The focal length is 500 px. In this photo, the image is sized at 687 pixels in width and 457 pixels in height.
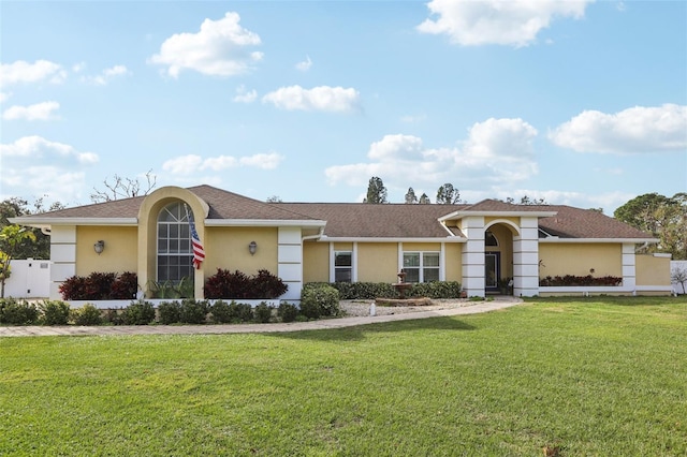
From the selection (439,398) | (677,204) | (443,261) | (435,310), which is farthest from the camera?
(677,204)

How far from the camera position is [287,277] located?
15641 millimetres

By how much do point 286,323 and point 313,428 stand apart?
7.90 metres

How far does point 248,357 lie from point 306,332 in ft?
10.8

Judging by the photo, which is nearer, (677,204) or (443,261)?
(443,261)

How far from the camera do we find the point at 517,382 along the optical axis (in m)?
7.49

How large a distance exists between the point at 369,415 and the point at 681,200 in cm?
4558

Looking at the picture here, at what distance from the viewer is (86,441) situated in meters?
5.52

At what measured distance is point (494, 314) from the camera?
15.1 metres

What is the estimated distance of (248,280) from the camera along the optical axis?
1527cm

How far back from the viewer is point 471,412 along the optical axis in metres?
6.36

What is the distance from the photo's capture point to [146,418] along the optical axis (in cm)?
607

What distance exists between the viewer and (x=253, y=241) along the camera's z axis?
619 inches

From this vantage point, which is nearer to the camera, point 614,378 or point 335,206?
point 614,378

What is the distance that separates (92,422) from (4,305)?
9771 millimetres

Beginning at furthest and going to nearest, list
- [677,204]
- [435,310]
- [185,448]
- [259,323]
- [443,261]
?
[677,204]
[443,261]
[435,310]
[259,323]
[185,448]

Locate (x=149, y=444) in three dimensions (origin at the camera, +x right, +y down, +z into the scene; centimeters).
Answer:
(-211, 235, 546)

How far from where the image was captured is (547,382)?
7527mm

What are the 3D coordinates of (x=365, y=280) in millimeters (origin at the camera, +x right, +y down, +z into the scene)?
(962, 2276, 21922)

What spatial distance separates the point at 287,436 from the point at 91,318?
31.4ft

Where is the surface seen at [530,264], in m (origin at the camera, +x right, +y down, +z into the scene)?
(8.11, 1.56, 21.72)

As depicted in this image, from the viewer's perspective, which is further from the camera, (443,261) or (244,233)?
(443,261)

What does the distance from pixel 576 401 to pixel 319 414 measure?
3468mm
